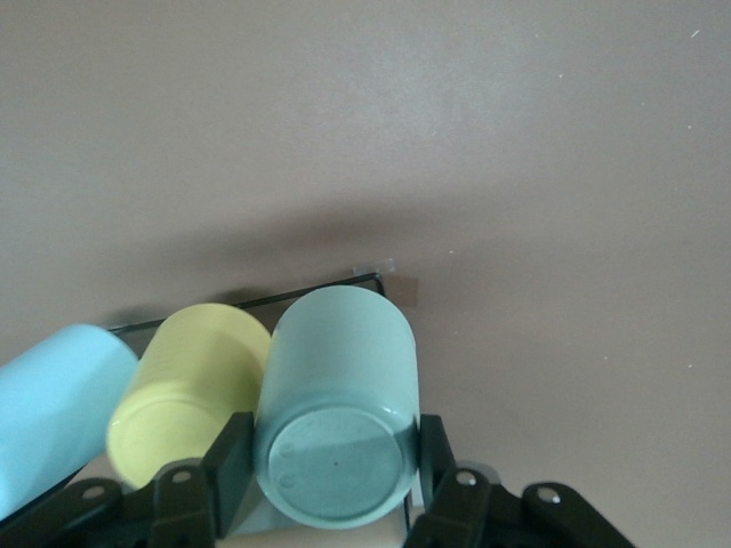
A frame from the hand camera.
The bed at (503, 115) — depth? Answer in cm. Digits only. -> not in the image
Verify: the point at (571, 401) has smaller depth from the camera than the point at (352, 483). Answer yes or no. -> no
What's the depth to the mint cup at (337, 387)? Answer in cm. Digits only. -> 14.0
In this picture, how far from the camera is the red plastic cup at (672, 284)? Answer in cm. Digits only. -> not in this picture
